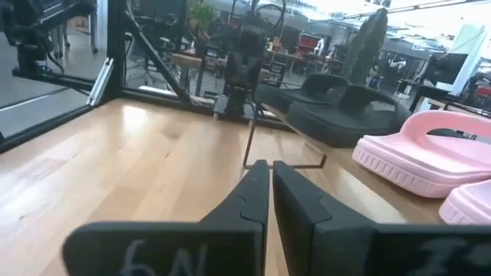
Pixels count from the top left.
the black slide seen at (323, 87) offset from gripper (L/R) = 12.1 centimeters to the right
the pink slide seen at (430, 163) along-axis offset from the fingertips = 7.2 centimeters
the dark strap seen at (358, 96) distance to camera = 36.3 centimeters
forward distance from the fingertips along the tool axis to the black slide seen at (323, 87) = 33.0 centimeters
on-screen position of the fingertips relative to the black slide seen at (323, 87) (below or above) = below
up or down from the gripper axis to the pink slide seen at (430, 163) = down
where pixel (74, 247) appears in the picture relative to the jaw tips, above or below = below
